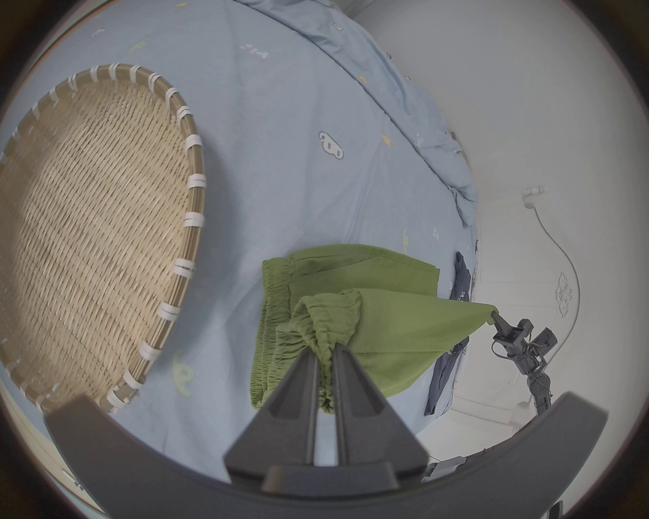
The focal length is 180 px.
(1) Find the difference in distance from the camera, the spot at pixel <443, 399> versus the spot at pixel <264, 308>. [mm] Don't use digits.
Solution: Four hundred fourteen millimetres
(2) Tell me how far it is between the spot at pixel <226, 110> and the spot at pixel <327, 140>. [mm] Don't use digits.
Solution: One hundred fifty-five millimetres
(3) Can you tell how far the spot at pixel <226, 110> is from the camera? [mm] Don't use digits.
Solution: One hundred fifty-four millimetres
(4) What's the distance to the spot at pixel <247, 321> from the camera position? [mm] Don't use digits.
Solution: One hundred seventy-one millimetres
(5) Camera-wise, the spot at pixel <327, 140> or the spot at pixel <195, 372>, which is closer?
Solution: The spot at pixel <195, 372>
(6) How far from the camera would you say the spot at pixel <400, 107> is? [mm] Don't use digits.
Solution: Three hundred seventy-one millimetres
